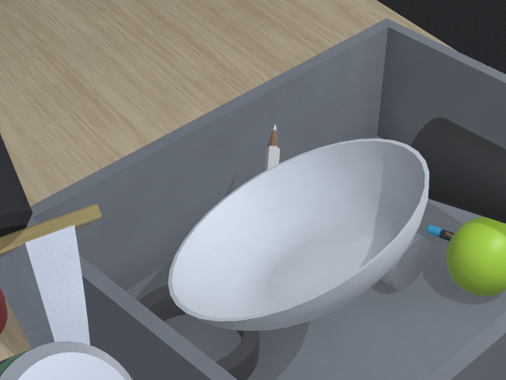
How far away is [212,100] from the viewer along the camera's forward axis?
1072 mm

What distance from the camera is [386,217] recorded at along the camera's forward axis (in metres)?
0.737

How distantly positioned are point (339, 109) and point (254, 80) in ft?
0.555

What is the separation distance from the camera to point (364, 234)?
0.738 m

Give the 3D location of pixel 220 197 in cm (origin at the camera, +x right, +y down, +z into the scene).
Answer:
(-2.6, 0.6, 88.9)

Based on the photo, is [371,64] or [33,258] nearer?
[33,258]

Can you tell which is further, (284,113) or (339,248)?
(284,113)

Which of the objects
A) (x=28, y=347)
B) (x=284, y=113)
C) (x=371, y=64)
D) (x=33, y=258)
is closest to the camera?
(x=33, y=258)

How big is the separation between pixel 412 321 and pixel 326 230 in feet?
0.396

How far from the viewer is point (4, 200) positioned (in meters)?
0.371

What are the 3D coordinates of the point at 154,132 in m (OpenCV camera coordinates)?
(-0.093, -0.054, 1.029)

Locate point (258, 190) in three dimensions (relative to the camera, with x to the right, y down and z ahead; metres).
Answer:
(0.004, 0.000, 0.796)

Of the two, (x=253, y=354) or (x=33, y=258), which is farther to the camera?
(x=253, y=354)

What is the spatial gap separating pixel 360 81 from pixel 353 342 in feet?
0.843

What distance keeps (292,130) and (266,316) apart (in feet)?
1.012

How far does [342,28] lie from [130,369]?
59.2 cm

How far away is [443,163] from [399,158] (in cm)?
10.4

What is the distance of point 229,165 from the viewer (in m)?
0.878

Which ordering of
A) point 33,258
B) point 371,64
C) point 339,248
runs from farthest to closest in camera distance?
point 371,64 > point 339,248 > point 33,258

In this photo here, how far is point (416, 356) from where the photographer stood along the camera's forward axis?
2.637 ft

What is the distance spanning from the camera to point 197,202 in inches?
34.22

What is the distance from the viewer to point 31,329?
0.406m

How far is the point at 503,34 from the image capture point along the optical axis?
2.882 metres
